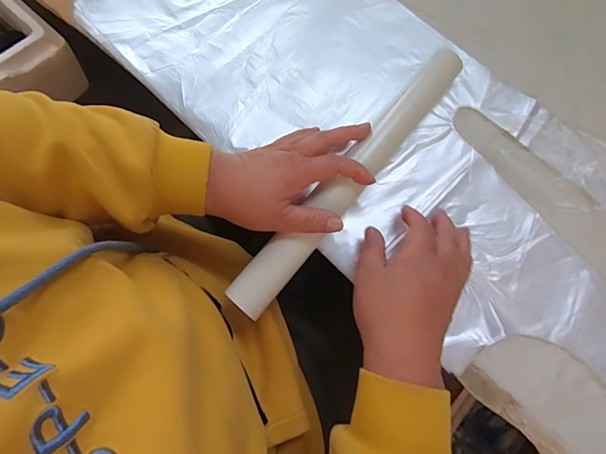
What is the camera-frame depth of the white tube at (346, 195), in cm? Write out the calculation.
Edge pixels: (454, 53), (238, 309)
Physical size parallel to the image plane ~ 34.9 cm
Size in pixels = sqrt((454 - 238)**2 + (309 - 53)**2) = 335 px
Focal length ~ 380 px
Depth = focal length * physical size / size in pixels = 380 * 34.9 / 335 = 39.6 cm
